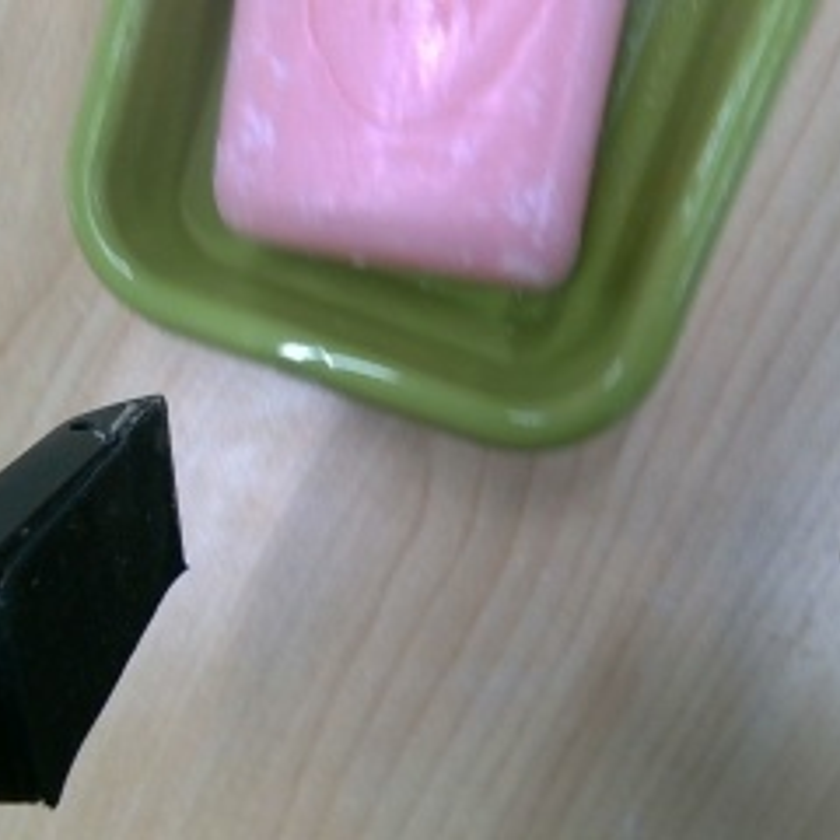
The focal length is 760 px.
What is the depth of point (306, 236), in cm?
10.5
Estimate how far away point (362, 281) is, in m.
0.130
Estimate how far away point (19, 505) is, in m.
0.069
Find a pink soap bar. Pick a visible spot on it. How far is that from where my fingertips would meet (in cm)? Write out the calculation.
Where the fingertips would meet: at (502, 433), depth ≈ 11.2 cm
Pink soap bar: at (414, 106), depth ≈ 9.8 cm
Ahead = object depth - fingertip depth = 9.8 - 11.2 = -1.4 cm
Right of the fingertips ≈ -1.2 cm
Down from the fingertips ≈ -4.3 cm
Distance = √(ahead² + right² + down²) = √((-1.4)² + (-1.2)² + (-4.3)²) = 4.7 cm
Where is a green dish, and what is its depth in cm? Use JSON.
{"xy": [512, 365], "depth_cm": 11.8}
